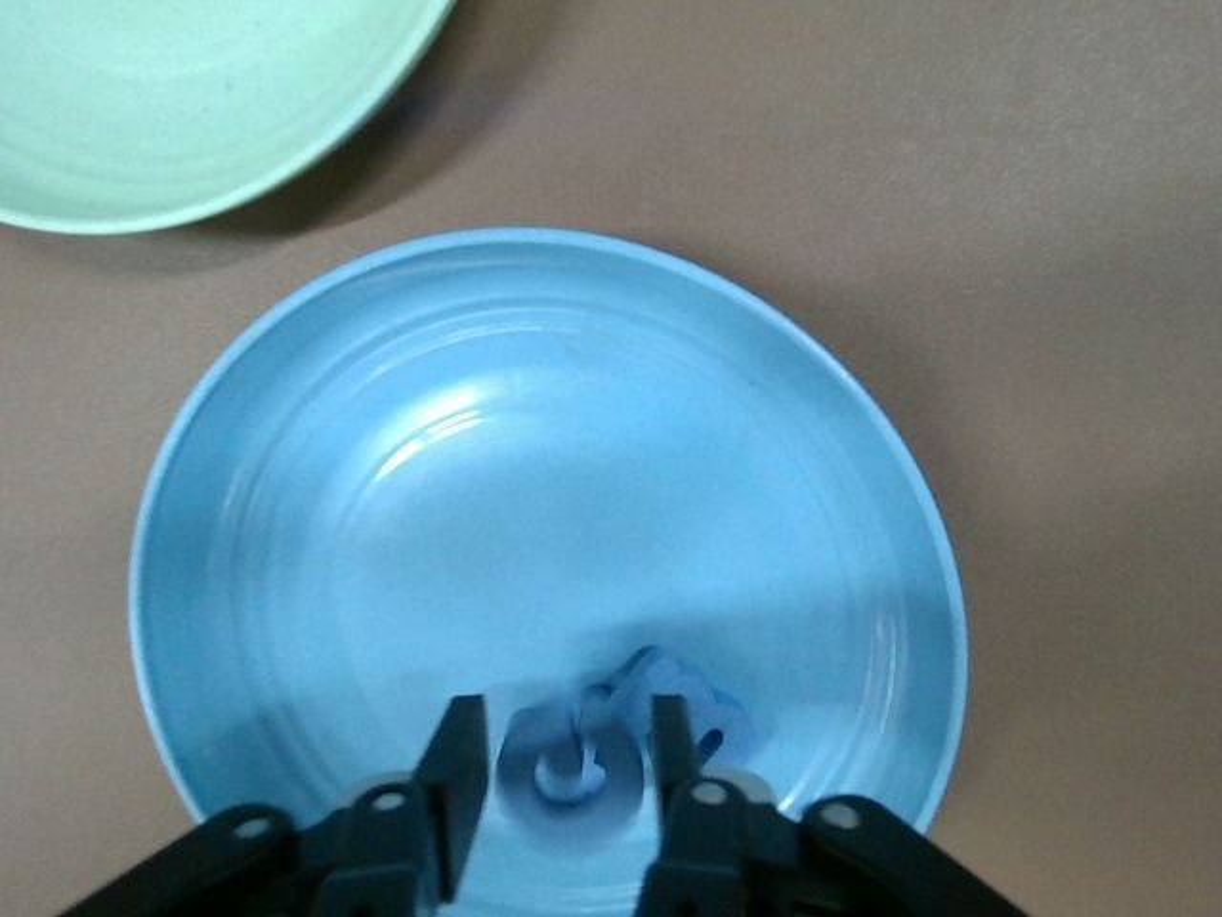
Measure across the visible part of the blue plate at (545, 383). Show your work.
Real size ≈ 19.3 cm
Edge pixels: (130, 573), (957, 573)
Size in pixels = 957 - 130 = 827 px
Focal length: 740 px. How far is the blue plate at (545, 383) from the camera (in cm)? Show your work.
Distance from the camera = focal length × real size / size in pixels = 740 × 19.3 / 827 = 17.3 cm
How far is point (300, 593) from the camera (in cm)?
19.5
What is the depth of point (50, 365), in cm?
20.5
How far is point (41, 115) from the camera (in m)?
0.18
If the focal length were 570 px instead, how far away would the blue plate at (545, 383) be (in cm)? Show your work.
Distance from the camera = focal length × real size / size in pixels = 570 × 19.3 / 827 = 13.3 cm
